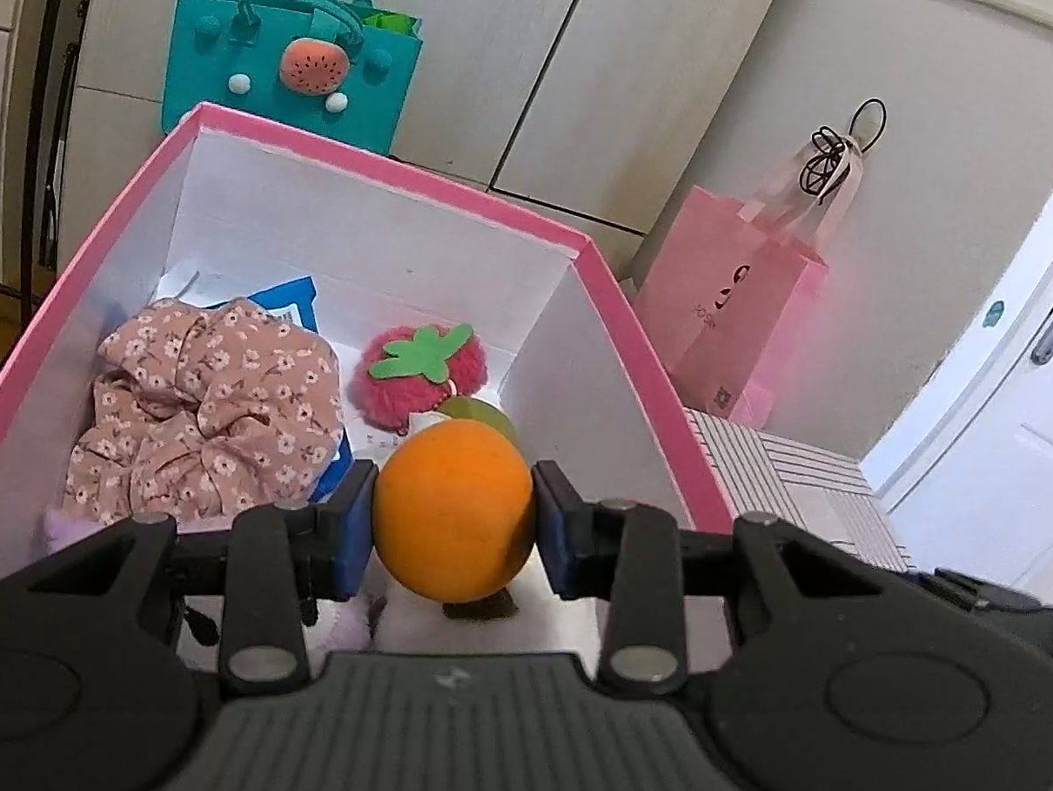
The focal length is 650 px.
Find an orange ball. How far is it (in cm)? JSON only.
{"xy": [452, 499], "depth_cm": 13.1}
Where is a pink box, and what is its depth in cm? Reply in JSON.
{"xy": [239, 196], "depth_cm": 29.1}
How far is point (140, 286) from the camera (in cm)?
25.1
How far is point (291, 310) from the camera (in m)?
0.28
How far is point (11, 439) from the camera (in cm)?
12.1
